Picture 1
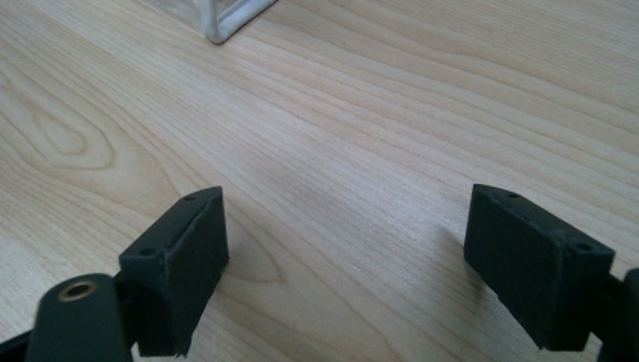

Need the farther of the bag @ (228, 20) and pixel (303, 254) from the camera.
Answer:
the bag @ (228, 20)
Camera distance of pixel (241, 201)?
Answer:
113 millimeters
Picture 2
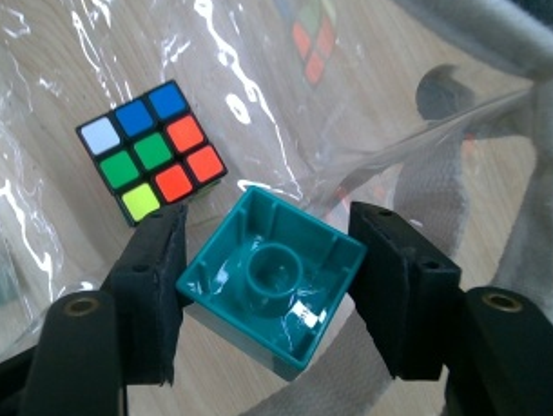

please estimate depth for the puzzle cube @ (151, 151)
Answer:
189 millimeters
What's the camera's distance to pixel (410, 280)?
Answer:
74 millimeters
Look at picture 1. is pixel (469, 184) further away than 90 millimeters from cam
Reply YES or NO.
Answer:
YES
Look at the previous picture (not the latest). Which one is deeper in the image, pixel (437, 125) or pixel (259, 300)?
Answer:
pixel (437, 125)
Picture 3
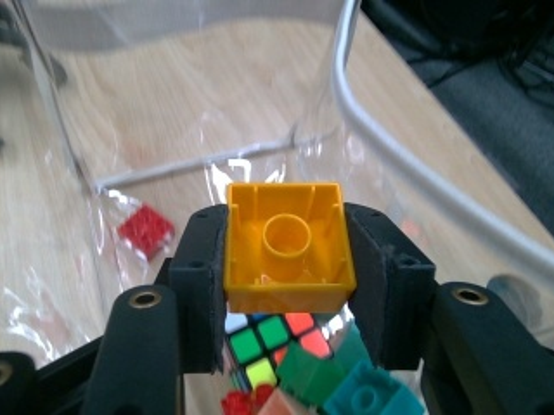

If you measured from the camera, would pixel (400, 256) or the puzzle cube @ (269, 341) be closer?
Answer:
pixel (400, 256)
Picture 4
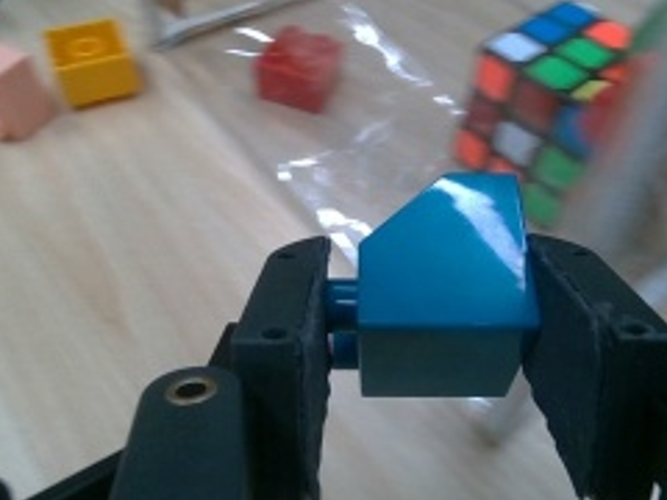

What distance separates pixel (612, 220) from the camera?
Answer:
99 millimeters
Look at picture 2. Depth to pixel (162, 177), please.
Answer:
190 millimeters
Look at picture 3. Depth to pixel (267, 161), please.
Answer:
360 millimeters
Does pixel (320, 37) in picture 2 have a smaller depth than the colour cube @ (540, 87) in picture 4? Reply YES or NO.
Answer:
NO
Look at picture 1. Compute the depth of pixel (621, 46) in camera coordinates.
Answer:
152 millimeters
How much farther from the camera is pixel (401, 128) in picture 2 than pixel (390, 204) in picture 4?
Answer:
59 millimeters
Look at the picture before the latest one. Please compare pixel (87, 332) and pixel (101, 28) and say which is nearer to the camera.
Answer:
pixel (101, 28)
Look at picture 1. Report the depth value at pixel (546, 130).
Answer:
128 millimeters
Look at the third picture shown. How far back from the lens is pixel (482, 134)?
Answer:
1367 millimeters
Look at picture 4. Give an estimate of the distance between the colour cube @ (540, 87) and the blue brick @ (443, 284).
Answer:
143 millimeters
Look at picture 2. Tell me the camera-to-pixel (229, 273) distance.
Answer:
92 millimeters
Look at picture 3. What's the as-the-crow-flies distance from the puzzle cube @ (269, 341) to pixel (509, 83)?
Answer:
1699 millimeters
